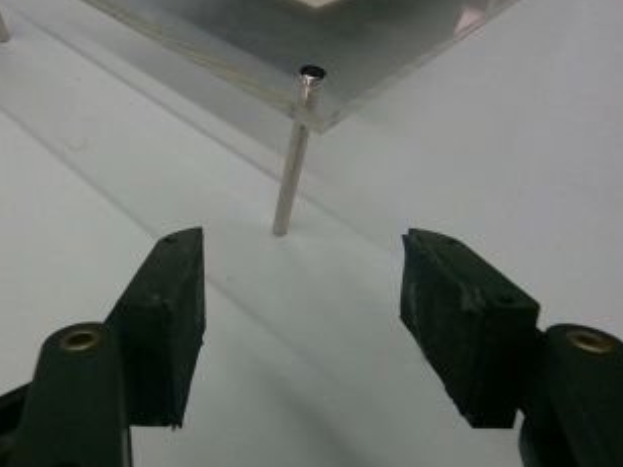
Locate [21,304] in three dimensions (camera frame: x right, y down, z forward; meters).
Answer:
(-0.107, 0.026, 0.151)

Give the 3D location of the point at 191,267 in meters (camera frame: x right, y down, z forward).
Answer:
(-0.023, 0.007, 0.083)

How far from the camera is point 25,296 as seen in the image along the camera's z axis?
153 mm

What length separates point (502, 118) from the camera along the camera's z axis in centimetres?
22.9

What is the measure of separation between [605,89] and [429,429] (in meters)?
0.209

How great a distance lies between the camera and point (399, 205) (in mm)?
192

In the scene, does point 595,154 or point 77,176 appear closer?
point 77,176

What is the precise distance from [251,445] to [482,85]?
0.692 ft

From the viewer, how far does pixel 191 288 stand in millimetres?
83

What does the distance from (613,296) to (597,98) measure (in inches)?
4.78

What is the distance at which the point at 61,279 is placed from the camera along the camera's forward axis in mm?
158

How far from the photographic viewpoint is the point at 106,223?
0.174m

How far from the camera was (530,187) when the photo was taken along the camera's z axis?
20.4cm

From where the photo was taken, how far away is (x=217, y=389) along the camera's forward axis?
14.1cm

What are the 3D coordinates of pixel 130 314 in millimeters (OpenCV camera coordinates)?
(-28, 13, 66)

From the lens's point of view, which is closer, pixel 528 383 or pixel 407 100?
pixel 528 383

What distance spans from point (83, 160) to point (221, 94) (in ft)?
0.255

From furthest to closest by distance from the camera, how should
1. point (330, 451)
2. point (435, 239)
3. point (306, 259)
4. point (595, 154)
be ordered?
point (595, 154) > point (306, 259) > point (330, 451) > point (435, 239)

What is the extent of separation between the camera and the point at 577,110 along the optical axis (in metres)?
0.237

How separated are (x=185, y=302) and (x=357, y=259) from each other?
0.347ft

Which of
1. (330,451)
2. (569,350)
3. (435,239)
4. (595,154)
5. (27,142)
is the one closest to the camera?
(569,350)

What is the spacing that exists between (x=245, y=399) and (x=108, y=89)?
6.93 inches
